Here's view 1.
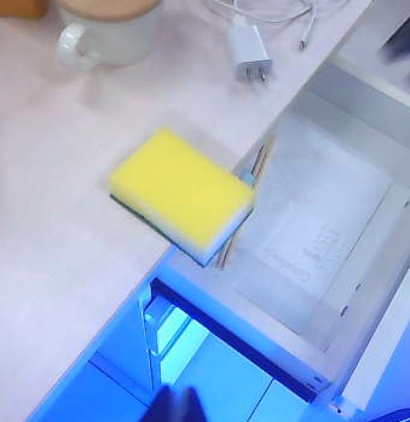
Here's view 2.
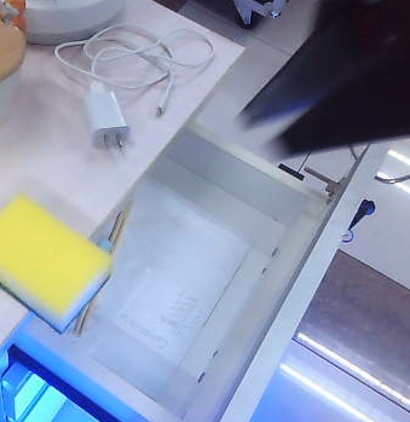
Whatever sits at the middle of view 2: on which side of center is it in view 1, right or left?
right
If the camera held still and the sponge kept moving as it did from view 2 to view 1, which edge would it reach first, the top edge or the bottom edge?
the top edge
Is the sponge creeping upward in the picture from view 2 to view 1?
yes
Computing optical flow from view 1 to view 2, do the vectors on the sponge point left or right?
left
